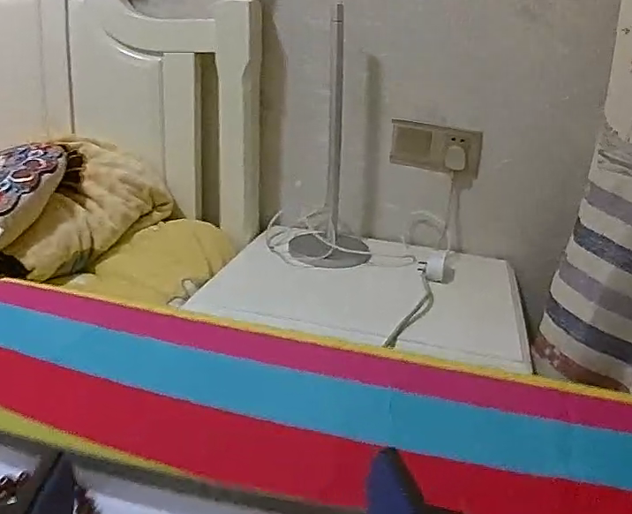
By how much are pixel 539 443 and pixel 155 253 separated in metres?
0.791

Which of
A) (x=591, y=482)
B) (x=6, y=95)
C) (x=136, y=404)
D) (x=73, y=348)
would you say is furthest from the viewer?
(x=6, y=95)

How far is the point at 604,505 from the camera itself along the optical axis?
0.297 m

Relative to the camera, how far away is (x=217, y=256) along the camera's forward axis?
3.367 ft

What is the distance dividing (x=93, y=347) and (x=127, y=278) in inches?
19.88

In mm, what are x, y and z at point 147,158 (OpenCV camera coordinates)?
(-364, -224, 1154)

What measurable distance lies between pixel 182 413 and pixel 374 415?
13.7 centimetres

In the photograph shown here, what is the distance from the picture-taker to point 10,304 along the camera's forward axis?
49.0cm

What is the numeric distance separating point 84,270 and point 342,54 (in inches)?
24.25

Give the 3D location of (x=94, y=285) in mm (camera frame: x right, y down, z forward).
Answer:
(-385, 45, 895)

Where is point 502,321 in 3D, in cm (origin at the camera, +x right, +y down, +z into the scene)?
(29.8, 9.5, 82.6)

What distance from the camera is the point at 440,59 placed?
3.199ft

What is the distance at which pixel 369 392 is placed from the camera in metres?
0.399

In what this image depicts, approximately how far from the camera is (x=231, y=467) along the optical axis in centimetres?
31.7

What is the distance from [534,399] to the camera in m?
0.402

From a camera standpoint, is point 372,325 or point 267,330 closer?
point 267,330

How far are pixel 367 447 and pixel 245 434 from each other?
82 mm

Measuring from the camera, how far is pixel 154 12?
1.072 metres

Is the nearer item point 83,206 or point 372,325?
point 372,325

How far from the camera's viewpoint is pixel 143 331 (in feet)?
1.507

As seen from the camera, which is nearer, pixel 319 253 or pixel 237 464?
pixel 237 464

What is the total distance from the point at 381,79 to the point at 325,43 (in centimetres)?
13.0

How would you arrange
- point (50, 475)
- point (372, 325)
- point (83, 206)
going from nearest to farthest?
1. point (50, 475)
2. point (372, 325)
3. point (83, 206)
